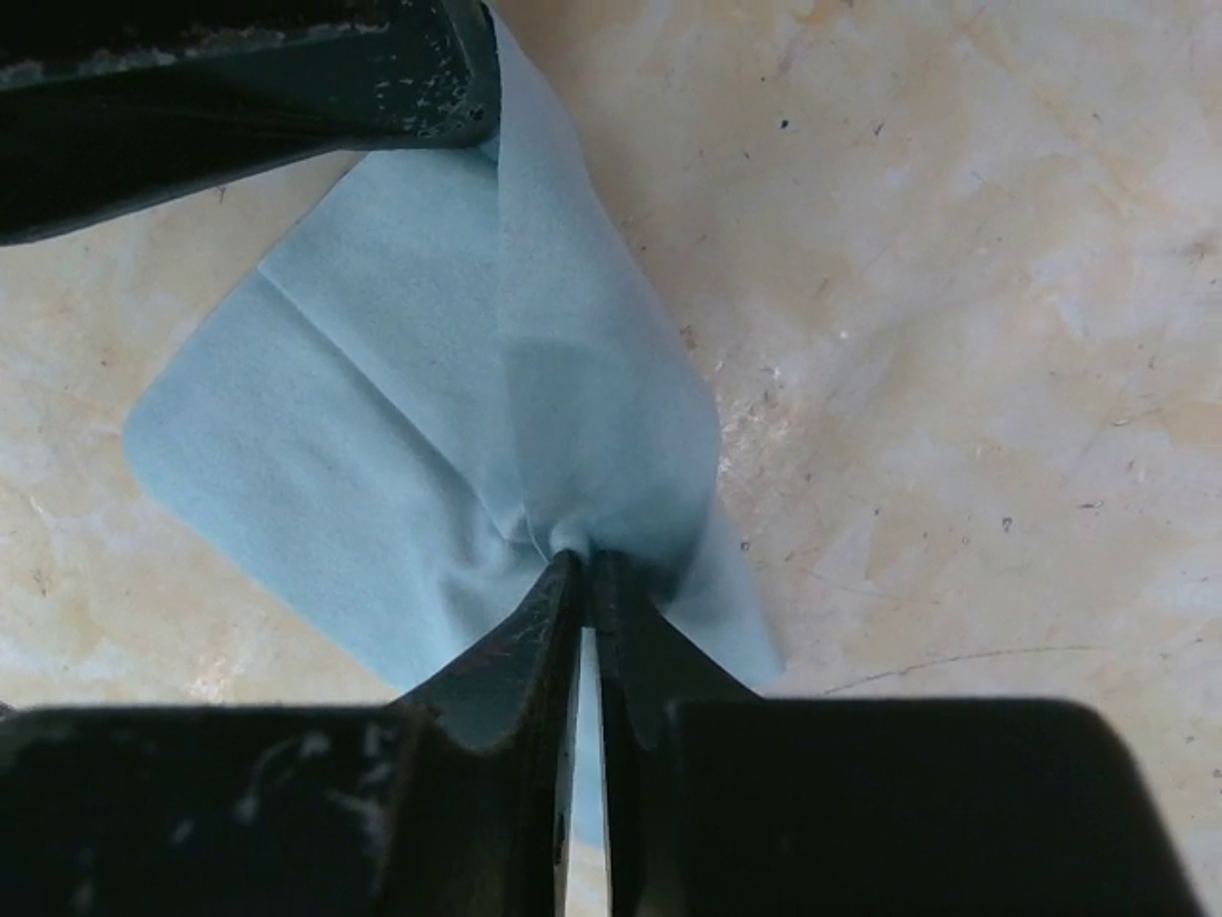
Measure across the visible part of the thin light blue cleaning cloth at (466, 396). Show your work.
Real size: about 12.6 cm
Edge pixels: (297, 228), (755, 683)
Size in the image = sqrt((755 - 297)^2 + (683 - 228)^2) = 646 px
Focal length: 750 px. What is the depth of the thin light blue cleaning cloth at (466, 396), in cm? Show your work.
Depth = focal length * real size / size in the image = 750 * 12.6 / 646 = 14.6 cm
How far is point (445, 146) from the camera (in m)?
0.119
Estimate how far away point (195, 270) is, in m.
0.133
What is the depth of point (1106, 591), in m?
0.157
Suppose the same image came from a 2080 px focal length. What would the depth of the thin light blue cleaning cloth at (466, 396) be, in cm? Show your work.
Depth = focal length * real size / size in the image = 2080 * 12.6 / 646 = 40.6 cm
